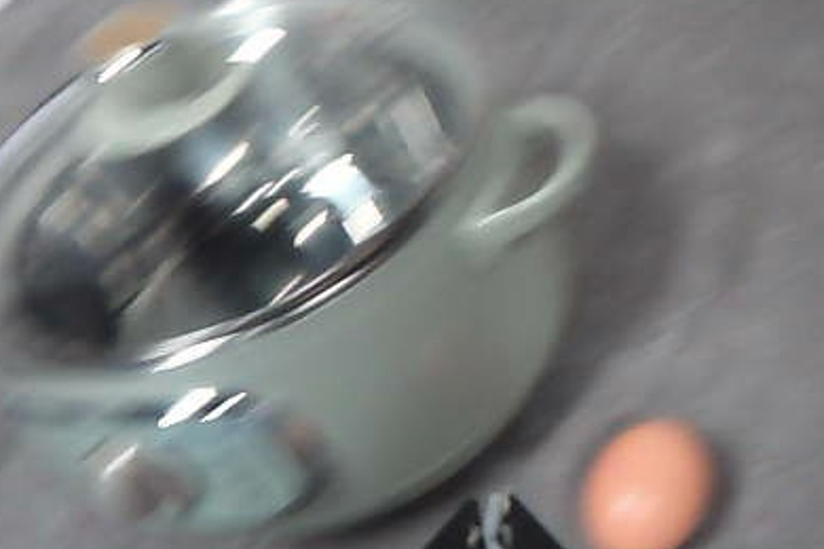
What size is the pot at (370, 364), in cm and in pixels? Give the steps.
True span ≈ 23.5 cm
Opposite edges: (104, 508), (436, 10)
Span in pixels = sqrt((436 - 104)^2 + (508 - 10)^2) = 599 px
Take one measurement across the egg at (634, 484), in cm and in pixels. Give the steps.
True span ≈ 4.8 cm
Opposite edges: (595, 455), (698, 532)
Span in pixels = sqrt((698 - 595)^2 + (532 - 455)^2) = 129 px
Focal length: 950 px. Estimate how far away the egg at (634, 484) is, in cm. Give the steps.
Depth = focal length * true span / span in pixels = 950 * 4.8 / 129 = 35.3 cm
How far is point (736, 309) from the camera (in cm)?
43.7
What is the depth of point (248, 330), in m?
0.308
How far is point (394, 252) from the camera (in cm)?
31.9
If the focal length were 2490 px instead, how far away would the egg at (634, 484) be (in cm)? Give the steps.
Depth = focal length * true span / span in pixels = 2490 * 4.8 / 129 = 92.7 cm
